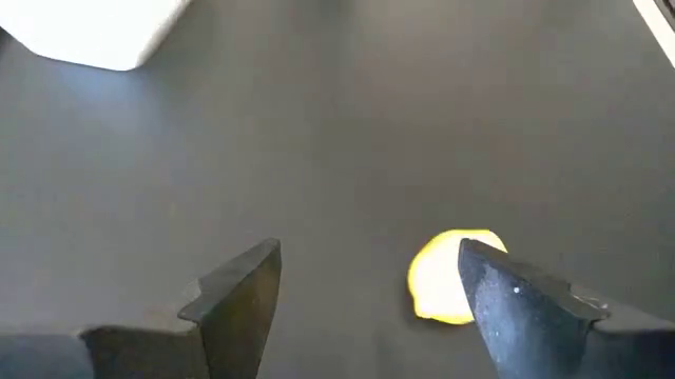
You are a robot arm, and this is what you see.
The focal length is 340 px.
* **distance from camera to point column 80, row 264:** 256 millimetres.
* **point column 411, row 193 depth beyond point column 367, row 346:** 49 millimetres.
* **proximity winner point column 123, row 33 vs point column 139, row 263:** Point column 139, row 263.
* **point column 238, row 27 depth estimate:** 371 millimetres.
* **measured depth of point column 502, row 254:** 93 millimetres.
